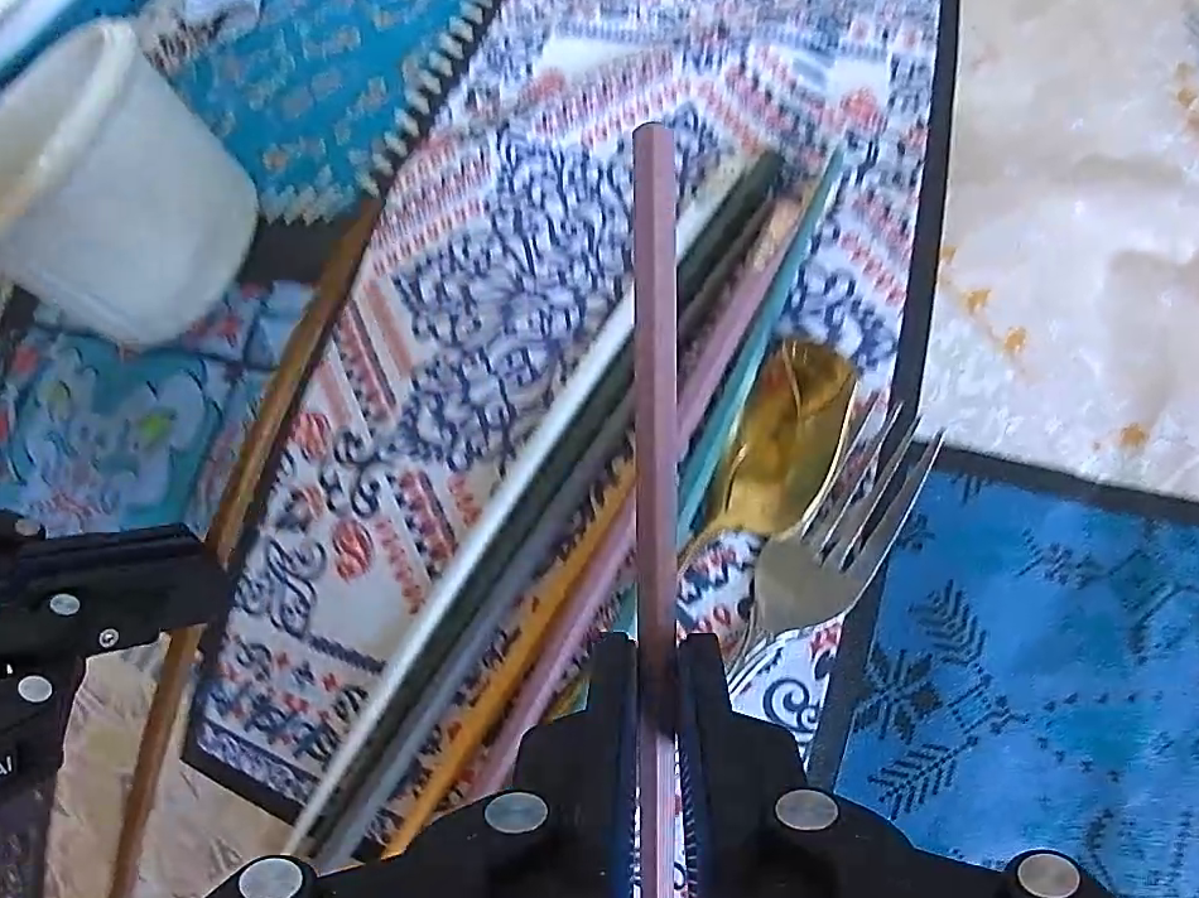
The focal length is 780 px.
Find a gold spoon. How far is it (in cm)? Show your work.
Position in the image: (779, 468)
Edge pixels: (730, 445), (827, 487)
Span in pixels = sqrt((827 - 730)^2 + (487 - 445)^2) = 106 px
Actual span ≈ 2.5 cm
Distance = focal length * actual span / span in pixels = 780 * 2.5 / 106 = 18.4 cm
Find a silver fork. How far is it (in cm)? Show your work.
Position in the image: (814, 570)
Edge pixels: (800, 527), (865, 588)
Span in pixels = sqrt((865 - 800)^2 + (588 - 527)^2) = 89 px
Actual span ≈ 2.1 cm
Distance = focal length * actual span / span in pixels = 780 * 2.1 / 89 = 18.4 cm
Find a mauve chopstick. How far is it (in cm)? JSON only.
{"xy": [660, 548], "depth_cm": 11.3}
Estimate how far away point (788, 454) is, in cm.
17.9
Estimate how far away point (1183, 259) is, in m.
0.18
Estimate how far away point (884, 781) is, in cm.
16.1
